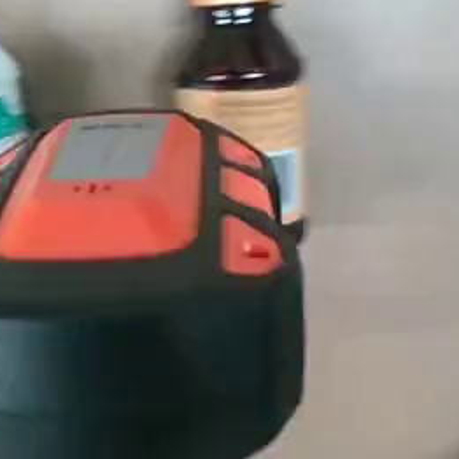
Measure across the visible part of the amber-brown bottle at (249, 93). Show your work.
Actual span ≈ 4.2 cm
Edge pixels: (175, 95), (302, 93)
Span in the image = √((302 − 175)² + (95 − 93)²) = 127 px
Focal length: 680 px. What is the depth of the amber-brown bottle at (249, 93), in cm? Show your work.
Distance = focal length × actual span ÷ span in the image = 680 × 4.2 ÷ 127 = 22.5 cm
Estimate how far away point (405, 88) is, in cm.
25.1
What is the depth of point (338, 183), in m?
0.27
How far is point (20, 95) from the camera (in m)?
0.24
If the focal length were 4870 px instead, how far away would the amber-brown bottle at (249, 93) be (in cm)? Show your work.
Distance = focal length × actual span ÷ span in the image = 4870 × 4.2 ÷ 127 = 161.1 cm
